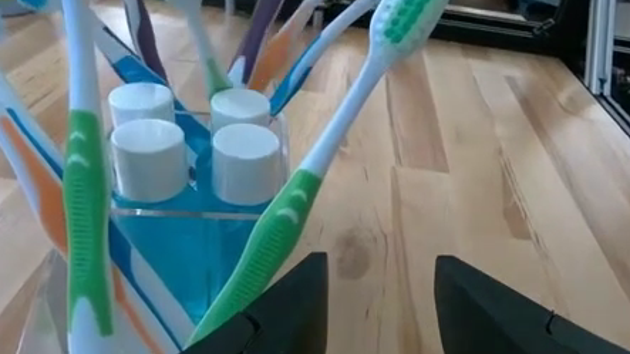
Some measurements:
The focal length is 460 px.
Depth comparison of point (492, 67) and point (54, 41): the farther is point (492, 67).
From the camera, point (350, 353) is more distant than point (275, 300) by 12cm.
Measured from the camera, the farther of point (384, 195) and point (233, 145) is point (384, 195).
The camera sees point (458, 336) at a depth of 9cm.
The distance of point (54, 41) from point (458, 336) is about 48cm.
